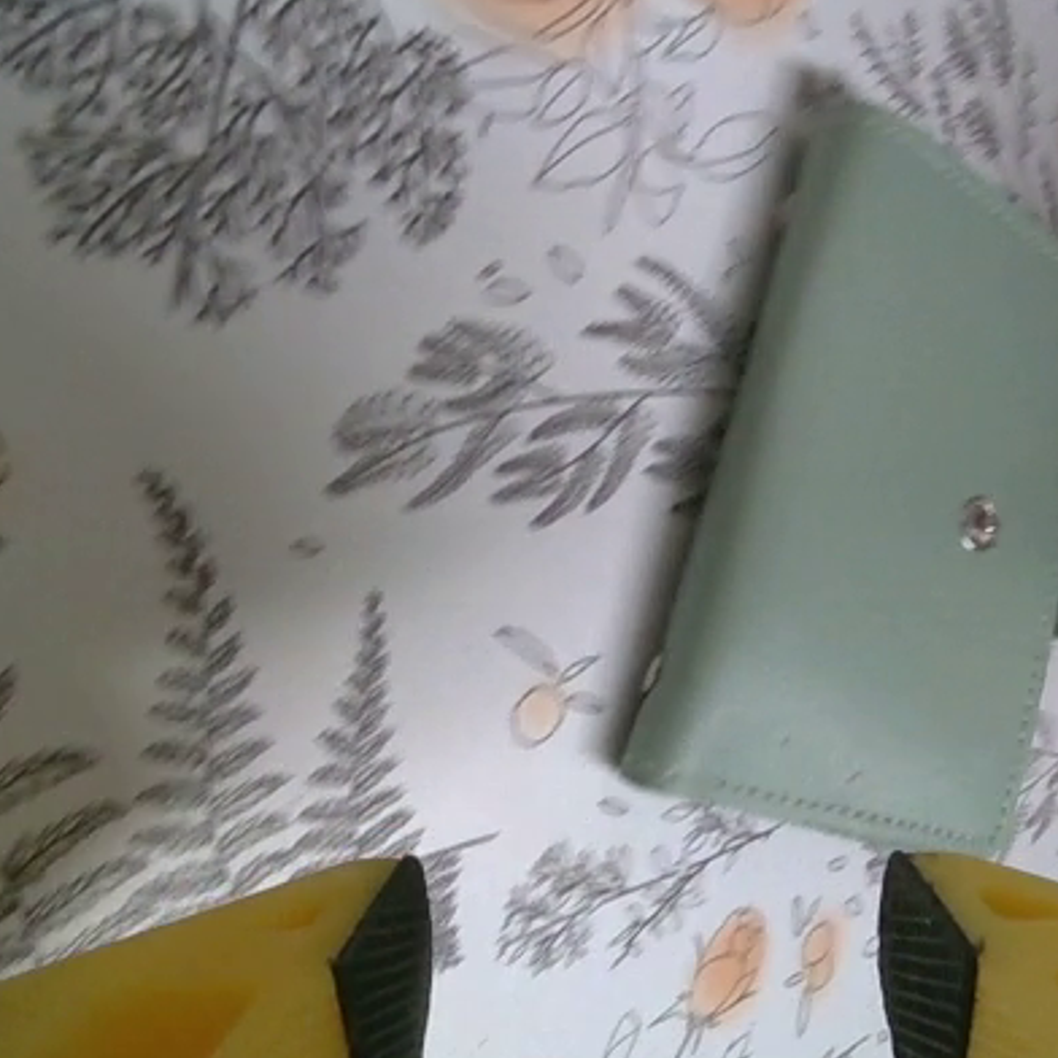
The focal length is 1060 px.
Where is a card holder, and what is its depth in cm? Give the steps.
Location: (886, 584)
Edges: (803, 823), (982, 181)
Span in pixels = sqrt((982 - 803)^2 + (823 - 181)^2) = 666 px
Real span ≈ 10.6 cm
Distance from the camera = focal length * real span / span in pixels = 1060 * 10.6 / 666 = 16.9 cm
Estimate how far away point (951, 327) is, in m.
0.165
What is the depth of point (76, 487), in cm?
9.5
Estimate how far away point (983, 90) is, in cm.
20.6
